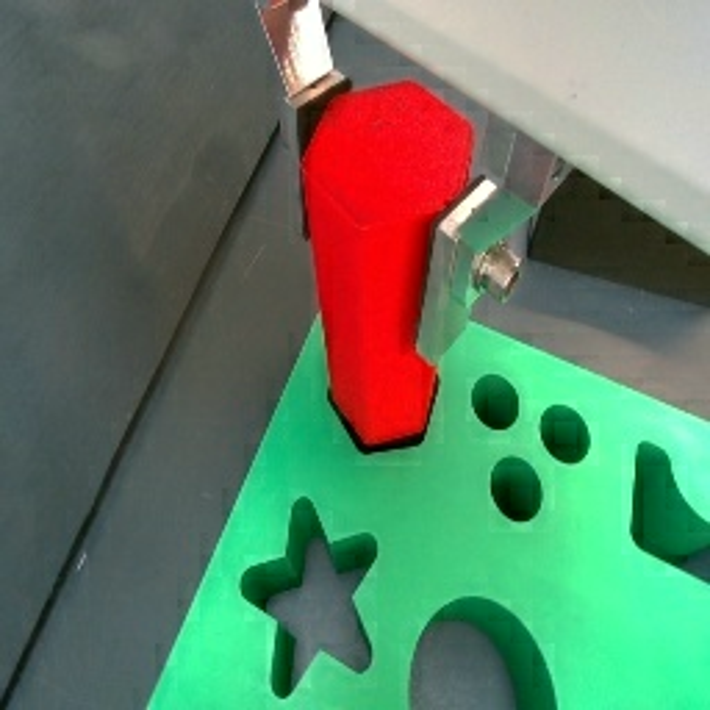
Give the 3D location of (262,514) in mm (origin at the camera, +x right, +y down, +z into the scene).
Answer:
(-36, 50, 185)

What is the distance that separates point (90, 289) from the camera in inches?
9.67

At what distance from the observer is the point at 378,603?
0.170m

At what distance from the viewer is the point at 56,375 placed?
0.229 metres

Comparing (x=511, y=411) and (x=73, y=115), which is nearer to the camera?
(x=511, y=411)

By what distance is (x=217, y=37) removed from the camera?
12.69 inches

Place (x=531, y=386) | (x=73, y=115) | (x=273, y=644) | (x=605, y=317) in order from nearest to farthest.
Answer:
(x=273, y=644)
(x=531, y=386)
(x=73, y=115)
(x=605, y=317)

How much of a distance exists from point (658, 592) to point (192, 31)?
0.365 m

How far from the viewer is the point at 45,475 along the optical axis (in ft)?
0.727

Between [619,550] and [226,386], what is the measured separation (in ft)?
0.697

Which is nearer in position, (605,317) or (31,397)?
(31,397)

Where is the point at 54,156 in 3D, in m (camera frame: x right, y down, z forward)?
(-0.163, -0.084, 0.239)

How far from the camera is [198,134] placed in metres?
0.303

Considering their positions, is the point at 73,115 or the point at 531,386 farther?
the point at 73,115

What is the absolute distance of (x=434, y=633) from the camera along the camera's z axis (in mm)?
205

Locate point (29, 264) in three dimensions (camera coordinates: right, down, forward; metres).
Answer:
(-0.167, -0.037, 0.226)

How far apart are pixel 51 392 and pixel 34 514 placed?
47 millimetres

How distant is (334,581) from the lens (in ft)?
0.710

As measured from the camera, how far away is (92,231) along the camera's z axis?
25.0 centimetres

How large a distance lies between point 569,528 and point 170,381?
22.7 centimetres

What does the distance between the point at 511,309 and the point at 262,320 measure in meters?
0.164

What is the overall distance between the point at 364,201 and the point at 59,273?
20.4cm

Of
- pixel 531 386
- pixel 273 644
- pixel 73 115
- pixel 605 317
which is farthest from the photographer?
pixel 605 317
